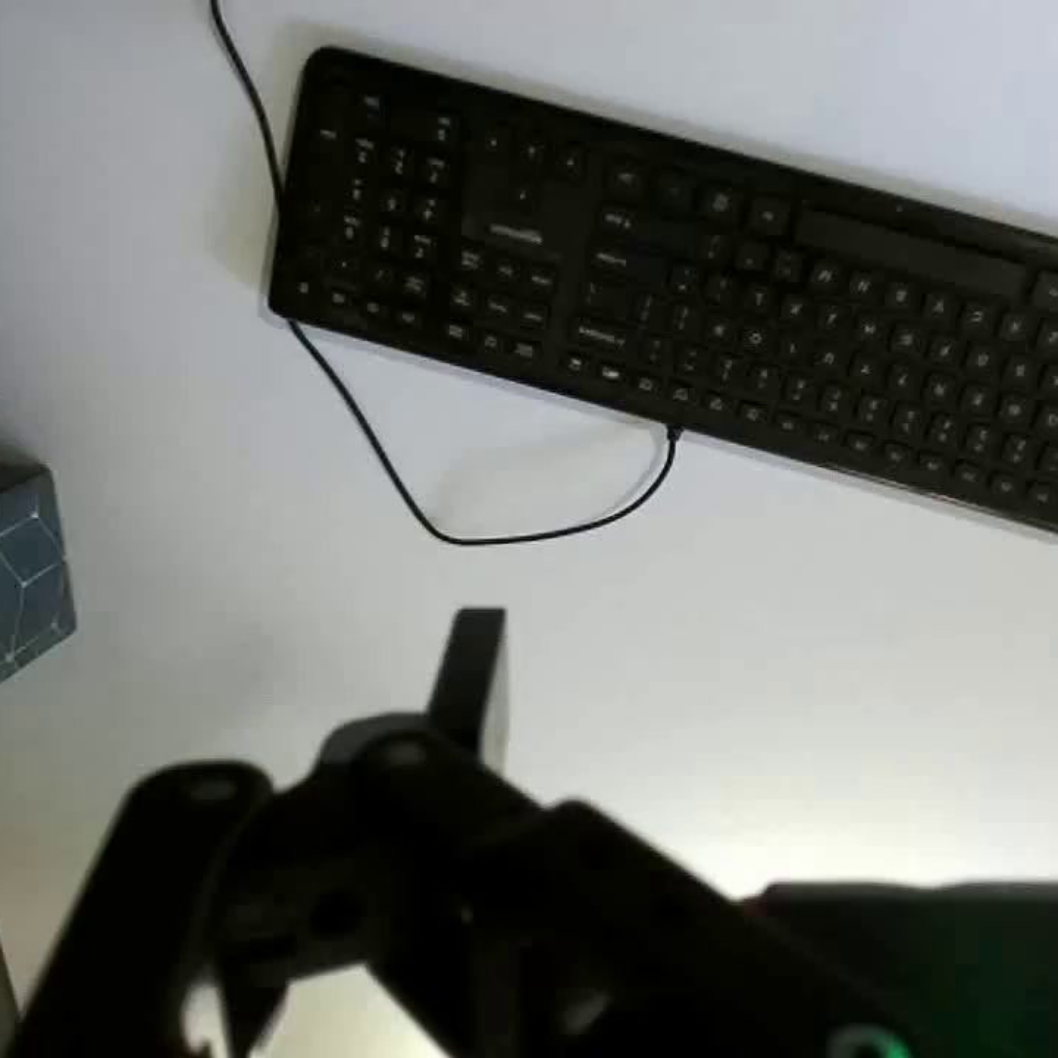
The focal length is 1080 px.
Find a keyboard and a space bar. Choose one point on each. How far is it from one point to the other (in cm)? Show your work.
Keyboard: at (935, 350), depth: about 53.1 cm
Space bar: at (836, 232), depth: about 52.0 cm
Offset in the image plane: about 7.5 cm
Depth offset = 53.1 - 52.0 = 1.1 cm
Straight-line distance = sqrt(offset in the image plane^2 + depth offset^2) = sqrt(7.5^2 + 1.1^2) = 7.6 cm
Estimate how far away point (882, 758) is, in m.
0.646
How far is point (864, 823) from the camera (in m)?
0.665
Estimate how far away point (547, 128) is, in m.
0.526
